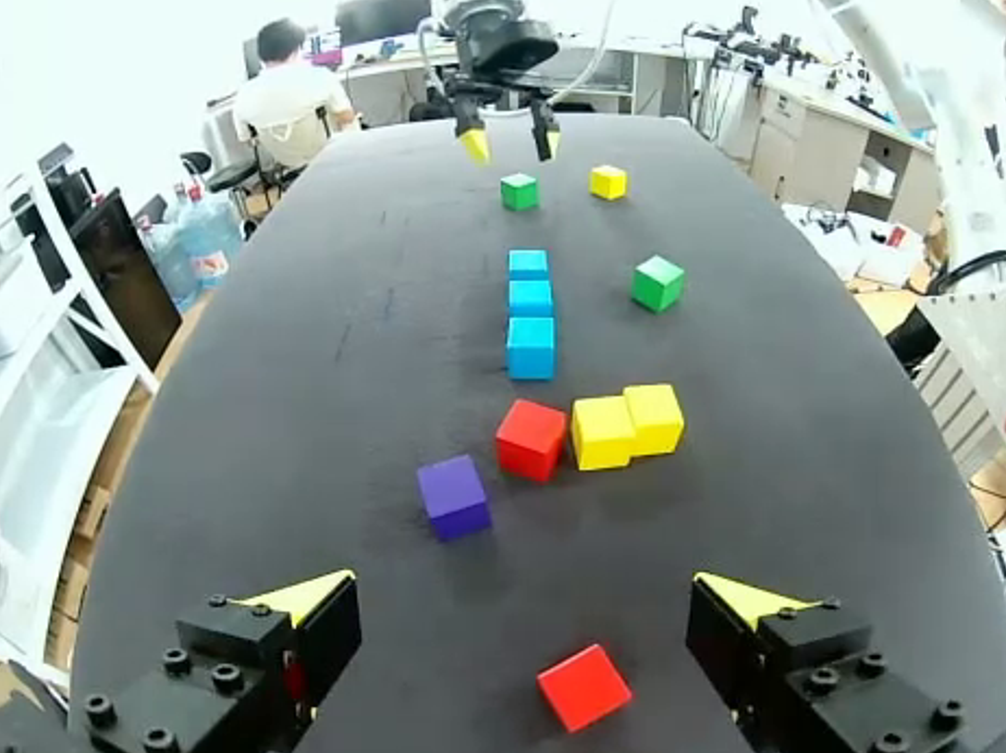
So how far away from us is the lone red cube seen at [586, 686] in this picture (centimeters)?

16.6

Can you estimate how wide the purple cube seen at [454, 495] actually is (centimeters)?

3.0

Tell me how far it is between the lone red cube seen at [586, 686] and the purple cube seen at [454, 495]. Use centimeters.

11.3

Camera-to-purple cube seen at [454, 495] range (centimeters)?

22.6

